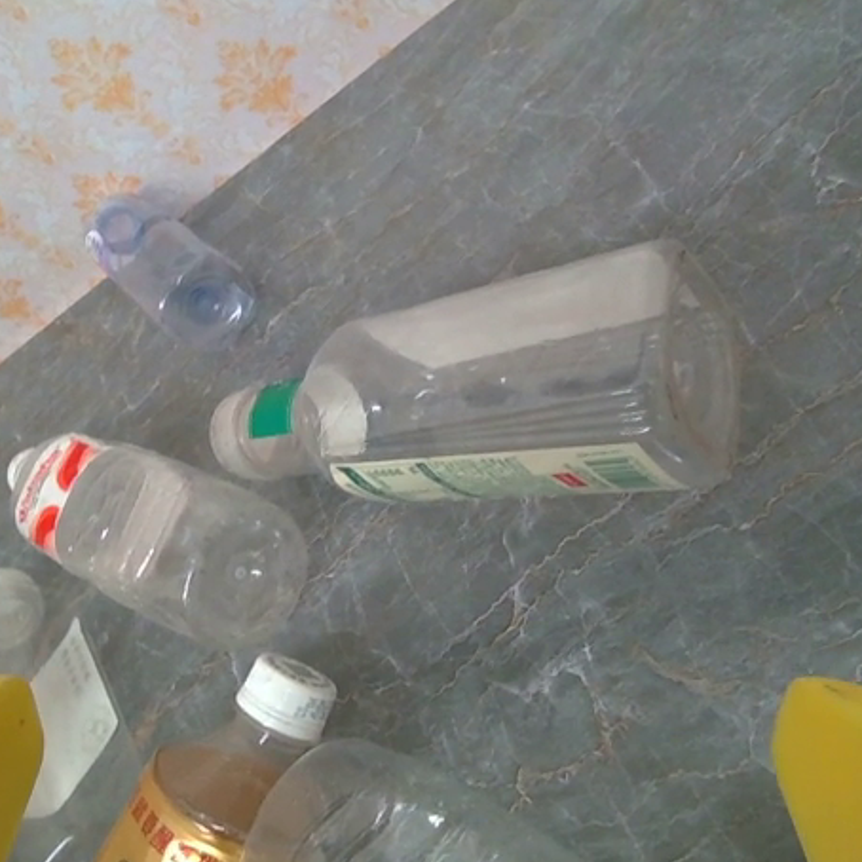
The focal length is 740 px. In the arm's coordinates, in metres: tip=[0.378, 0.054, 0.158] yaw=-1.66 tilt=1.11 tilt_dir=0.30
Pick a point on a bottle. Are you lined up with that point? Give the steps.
Bottle: at (583, 376)
Spot straight below the gripper: (737, 783)
Error right in the image ~ 0.000 m
Error up in the image ~ 0.090 m
Image right, in the arm's axes = (cos(yaw), sin(yaw)) = (cos(-1.66), sin(-1.66)) = (-0.089, -0.996)
Image up, in the arm's axes = (-sin(yaw), cos(yaw)) = (0.996, -0.089)
Move = error right * image right + error up * image up = 0.000 * (-0.089, -0.996) + 0.090 * (0.996, -0.089) = (0.090, -0.008) m
Target = tip + move = (0.378, 0.054) + (0.090, -0.008) = (0.468, 0.046) m
Length of the move = sqrt(0.090**2 + (-0.008)**2) = 0.090 m
Lined up (within 0.02 m)? 0.090 >= 0.02, so no
